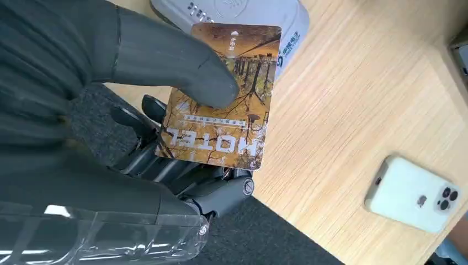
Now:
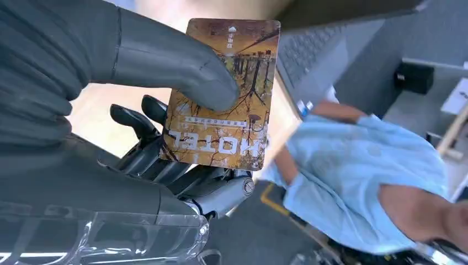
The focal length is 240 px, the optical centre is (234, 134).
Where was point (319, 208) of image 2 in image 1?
out of view
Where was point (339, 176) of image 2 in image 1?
out of view
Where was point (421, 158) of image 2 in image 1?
out of view
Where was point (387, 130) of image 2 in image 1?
out of view
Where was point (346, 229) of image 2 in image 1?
out of view
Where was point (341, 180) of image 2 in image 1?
out of view
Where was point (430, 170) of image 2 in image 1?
out of view
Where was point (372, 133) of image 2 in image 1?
out of view
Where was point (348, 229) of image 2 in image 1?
out of view
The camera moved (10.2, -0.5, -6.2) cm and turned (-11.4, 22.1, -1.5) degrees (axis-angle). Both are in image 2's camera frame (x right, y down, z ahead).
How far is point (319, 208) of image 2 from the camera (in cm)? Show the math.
In image 1: out of view, so can't triangulate
Estimated depth ≈ 74.9 cm
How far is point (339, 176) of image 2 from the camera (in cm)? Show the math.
In image 1: out of view, so can't triangulate
Estimated depth ≈ 76.2 cm
